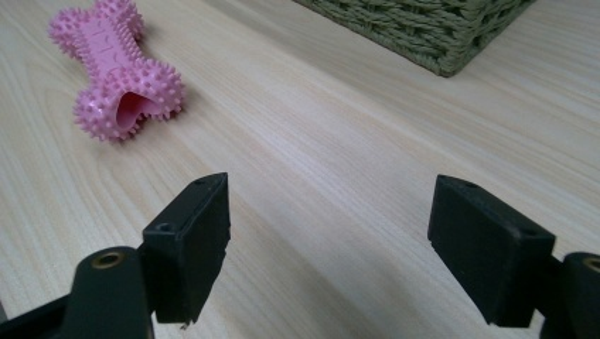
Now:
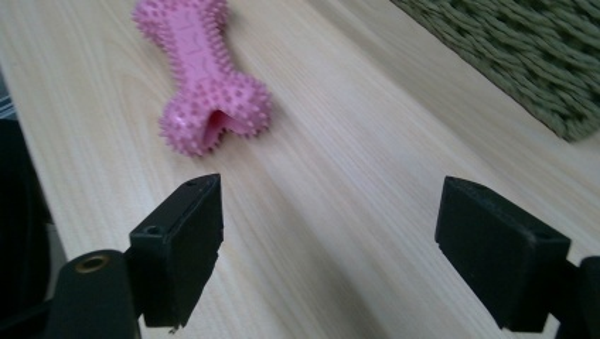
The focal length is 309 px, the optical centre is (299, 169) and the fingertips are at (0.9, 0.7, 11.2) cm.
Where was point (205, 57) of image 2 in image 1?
[115, 52]
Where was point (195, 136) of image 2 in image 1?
[109, 116]
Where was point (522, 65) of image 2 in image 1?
[392, 20]
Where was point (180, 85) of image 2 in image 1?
[93, 77]
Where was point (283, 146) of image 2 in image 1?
[200, 122]
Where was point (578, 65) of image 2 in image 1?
[426, 7]
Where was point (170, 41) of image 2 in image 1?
[83, 45]
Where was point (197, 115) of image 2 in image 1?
[108, 97]
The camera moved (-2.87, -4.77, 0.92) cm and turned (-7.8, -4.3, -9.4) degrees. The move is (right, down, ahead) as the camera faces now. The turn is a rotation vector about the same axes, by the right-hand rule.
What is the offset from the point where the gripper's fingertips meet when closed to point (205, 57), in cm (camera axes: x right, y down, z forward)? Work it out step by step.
In image 1: (115, 52)
Lens distortion: small
Corrected for the turn = (115, 52) rotated by (7.8, 4.3, 9.4) degrees = (159, -21)
Shift in y = -21 - 57 = -78 px
Pixels from centre = -21 - 169 = -190 px
Depth = (focal length · move down - pixels from centre · move ahead) / shift = (309 · (-4.77) - (-190) · 0.92) / (-78) = (-1473.93 - (-174.8)) / (-78) = -1299.13 / (-78) = 16.7 cm
Right of the camera = (x - centre x) · depth / focal length = (205 - 299) · 16.7 / 309 = -5.1 cm
Down from the camera = (y - centre y) · depth / focal length = (57 - 169) · 16.7 / 309 = -6.1 cm
From the fingertips = (right, down, depth) - fingertips = (-5.1, -6.1, 16.7) - (0.9, 0.7, 11.2) = (-6.0, -6.8, 5.5) cm
Would closing now pinch that exact spot? no
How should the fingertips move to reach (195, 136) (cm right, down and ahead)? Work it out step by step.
In image 1: (109, 116)
Lens distortion: small
Corrected for the turn = (109, 116) rotated by (7.8, 4.3, 9.4) degrees = (147, 46)
Shift in y = 46 - 136 = -90 px
Pixels from centre = 46 - 169 = -123 px
Depth = (focal length · move down - pixels from centre · move ahead) / shift = (309 · (-4.77) - (-123) · 0.92) / (-90) = (-1473.93 - (-113.16)) / (-90) = -1360.77 / (-90) = 15.1 cm
Right of the camera = (x - centre x) · depth / focal length = (195 - 299) · 15.1 / 309 = -5.1 cm
Down from the camera = (y - centre y) · depth / focal length = (136 - 169) · 15.1 / 309 = -1.6 cm
From the fingertips = (right, down, depth) - fingertips = (-5.1, -1.6, 15.1) - (0.9, 0.7, 11.2) = (-6.0, -2.3, 3.9) cm
Would closing now pinch that exact spot? no
